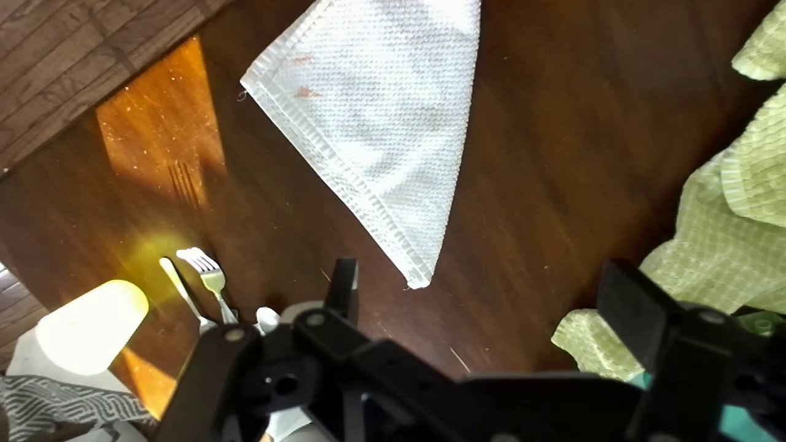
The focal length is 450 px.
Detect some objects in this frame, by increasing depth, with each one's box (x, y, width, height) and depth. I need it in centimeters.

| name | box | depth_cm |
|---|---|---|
| light green towel | [552, 0, 234, 381] | 38.7 |
| white cloth | [241, 0, 239, 288] | 40.1 |
| yellow cup | [36, 280, 113, 95] | 46.4 |
| fork | [176, 247, 62, 77] | 51.1 |
| black white patterned cloth | [0, 375, 156, 67] | 181.8 |

